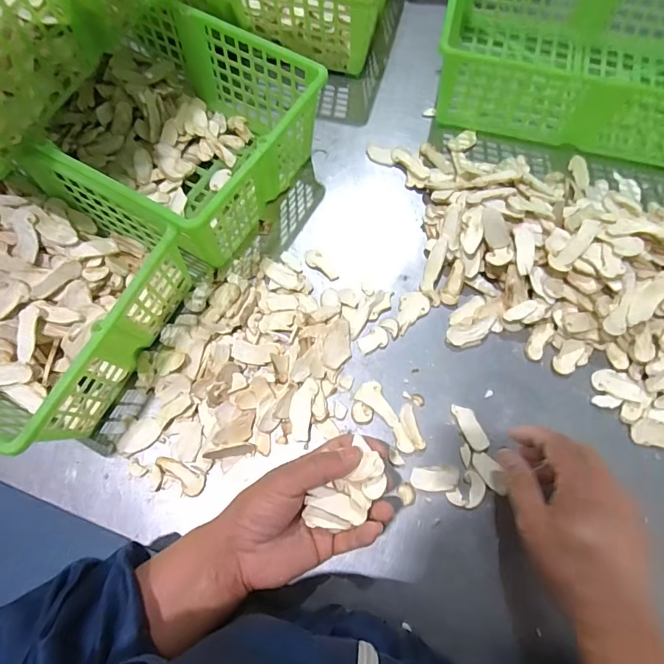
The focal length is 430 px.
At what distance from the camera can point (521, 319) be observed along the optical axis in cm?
41.3

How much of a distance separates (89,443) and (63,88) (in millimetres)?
323

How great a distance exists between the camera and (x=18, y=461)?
1.318 ft

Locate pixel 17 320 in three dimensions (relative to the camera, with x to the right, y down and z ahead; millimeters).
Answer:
(-281, -11, 383)

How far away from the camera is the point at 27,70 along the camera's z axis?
349 mm

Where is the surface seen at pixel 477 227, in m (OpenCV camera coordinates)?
(0.141, -0.102, 0.418)

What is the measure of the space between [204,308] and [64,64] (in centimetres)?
24.0

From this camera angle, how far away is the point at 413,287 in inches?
17.65

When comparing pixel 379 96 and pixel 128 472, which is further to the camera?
pixel 379 96

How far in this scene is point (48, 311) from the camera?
0.387m

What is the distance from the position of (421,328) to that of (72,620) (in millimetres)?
355

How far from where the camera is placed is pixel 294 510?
326mm

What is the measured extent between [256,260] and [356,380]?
167mm

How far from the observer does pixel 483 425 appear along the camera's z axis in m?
0.401

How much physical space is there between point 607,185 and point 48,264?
590 mm

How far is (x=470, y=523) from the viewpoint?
14.85 inches

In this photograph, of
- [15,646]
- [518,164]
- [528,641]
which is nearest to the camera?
[15,646]

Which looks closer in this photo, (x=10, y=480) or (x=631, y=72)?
(x=10, y=480)

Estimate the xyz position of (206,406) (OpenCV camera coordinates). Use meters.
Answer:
(-0.118, 0.070, 0.404)

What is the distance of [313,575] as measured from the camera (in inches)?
14.60

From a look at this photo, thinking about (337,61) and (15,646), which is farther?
(337,61)

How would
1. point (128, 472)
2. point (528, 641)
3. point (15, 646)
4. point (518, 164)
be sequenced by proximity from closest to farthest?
point (15, 646) < point (528, 641) < point (128, 472) < point (518, 164)

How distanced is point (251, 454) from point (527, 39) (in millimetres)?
601
